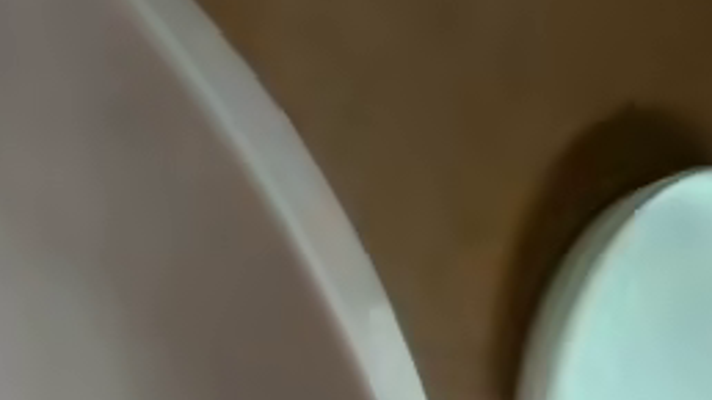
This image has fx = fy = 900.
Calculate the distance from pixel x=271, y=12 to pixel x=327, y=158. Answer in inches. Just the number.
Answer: 1.8
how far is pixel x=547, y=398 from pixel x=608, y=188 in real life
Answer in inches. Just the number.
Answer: 3.7
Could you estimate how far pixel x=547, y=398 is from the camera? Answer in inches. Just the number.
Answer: 13.3
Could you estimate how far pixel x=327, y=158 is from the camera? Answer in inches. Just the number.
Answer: 11.2
